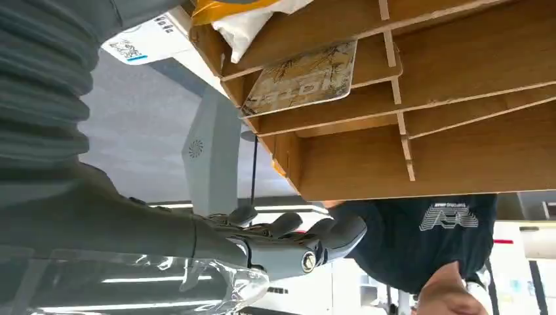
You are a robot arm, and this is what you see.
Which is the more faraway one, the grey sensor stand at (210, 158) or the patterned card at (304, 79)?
The grey sensor stand
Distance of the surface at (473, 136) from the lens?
212 mm
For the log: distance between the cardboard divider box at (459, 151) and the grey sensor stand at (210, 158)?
1154 mm
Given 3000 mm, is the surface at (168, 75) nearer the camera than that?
Yes
